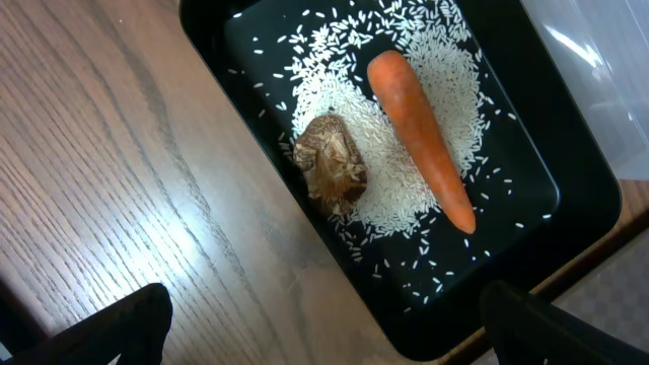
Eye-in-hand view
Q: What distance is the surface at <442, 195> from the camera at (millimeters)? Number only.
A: 226
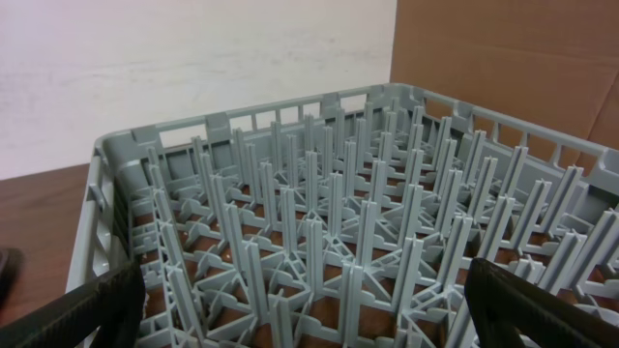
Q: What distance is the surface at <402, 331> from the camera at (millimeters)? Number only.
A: 236
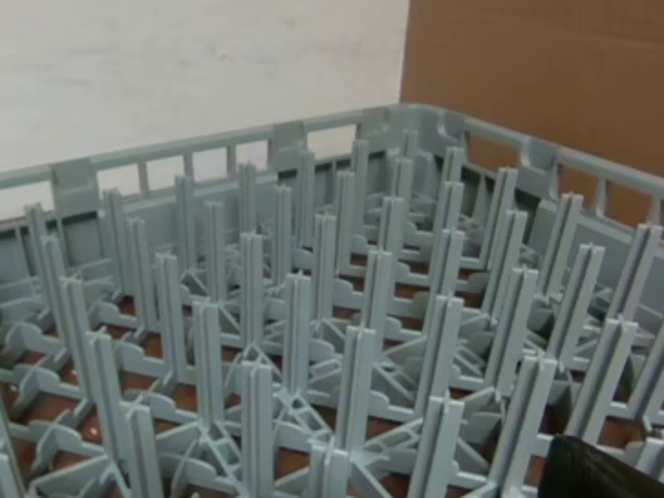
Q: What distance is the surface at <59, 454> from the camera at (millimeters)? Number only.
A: 284
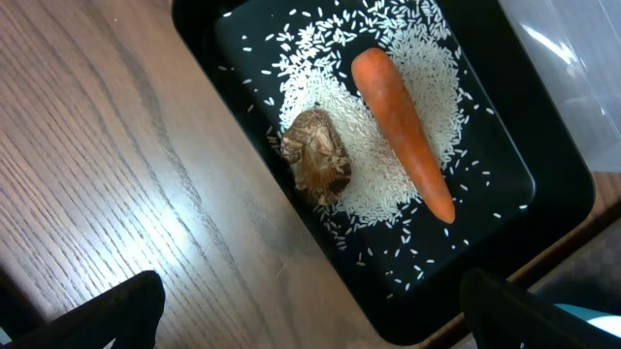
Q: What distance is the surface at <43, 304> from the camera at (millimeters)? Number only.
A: 216
